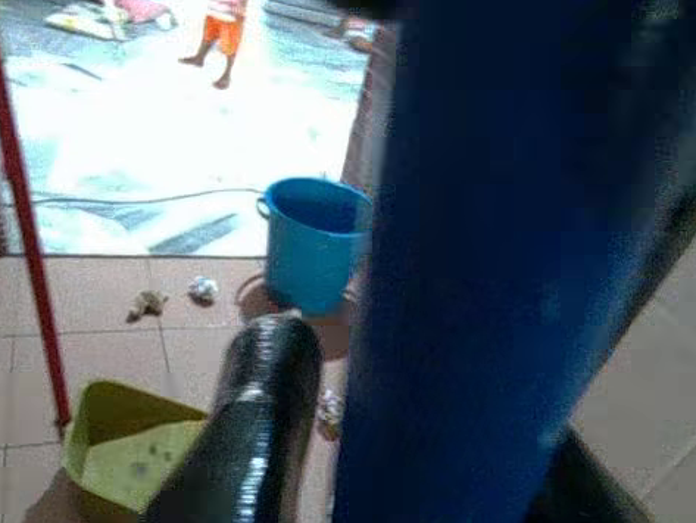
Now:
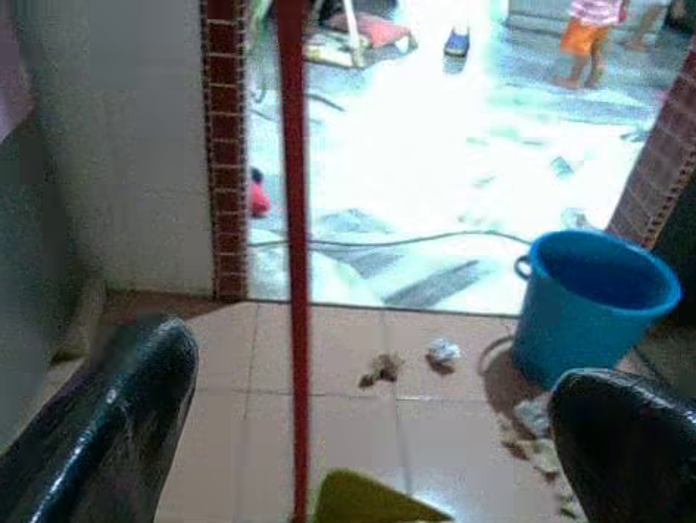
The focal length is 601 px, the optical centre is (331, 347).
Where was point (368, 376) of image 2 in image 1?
[134, 312]
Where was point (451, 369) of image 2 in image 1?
[210, 301]
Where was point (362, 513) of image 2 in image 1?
[130, 419]
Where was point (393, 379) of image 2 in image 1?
[158, 313]
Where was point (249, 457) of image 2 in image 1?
[18, 389]
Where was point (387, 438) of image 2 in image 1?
[153, 361]
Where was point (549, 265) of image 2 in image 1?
[282, 205]
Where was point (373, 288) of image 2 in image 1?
[138, 239]
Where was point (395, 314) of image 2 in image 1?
[159, 260]
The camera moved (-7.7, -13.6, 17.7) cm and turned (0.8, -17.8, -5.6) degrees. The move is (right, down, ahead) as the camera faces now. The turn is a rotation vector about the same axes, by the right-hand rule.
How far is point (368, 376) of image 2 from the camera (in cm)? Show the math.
In image 1: (134, 312)
Lens distortion: small
Corrected for the turn = (134, 312) rotated by (-0.8, 17.8, 5.6) degrees = (331, 313)
Parallax in y = 313 − 376 = -63 px
Pixels from centre = 313 − 347 = -34 px
Depth = (focal length × move down − pixels from centre × move ahead) / parallax = (601 × (-13.6) − (-34) × 17.7) / (-63) = (-8173.6 − (-601.8)) / (-63) = -7571.8 / (-63) = 120.2 cm
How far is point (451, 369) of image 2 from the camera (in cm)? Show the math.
In image 1: (210, 301)
Lens distortion: small
Corrected for the turn = (210, 301) rotated by (-0.8, 17.8, 5.6) degrees = (403, 308)
Parallax in y = 308 − 369 = -61 px
Pixels from centre = 308 − 347 = -39 px
Depth = (focal length × move down − pixels from centre × move ahead) / parallax = (601 × (-13.6) − (-39) × 17.7) / (-61) = (-8173.6 − (-690.3)) / (-61) = -7483.3 / (-61) = 122.7 cm
